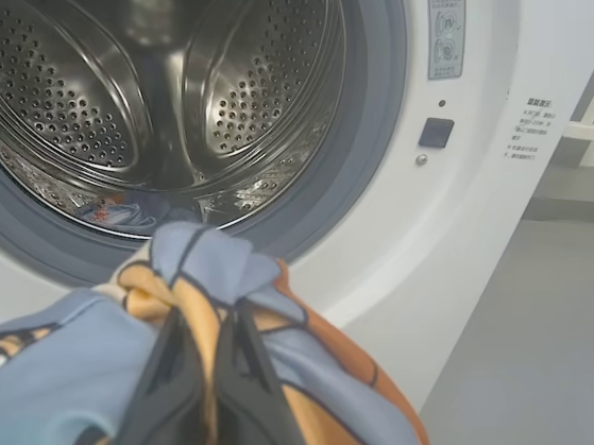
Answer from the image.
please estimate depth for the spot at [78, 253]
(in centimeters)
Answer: 38.8cm
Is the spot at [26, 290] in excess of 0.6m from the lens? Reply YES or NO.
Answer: NO
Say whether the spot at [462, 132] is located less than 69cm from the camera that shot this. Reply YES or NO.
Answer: YES
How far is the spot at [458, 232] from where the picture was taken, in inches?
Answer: 17.1in
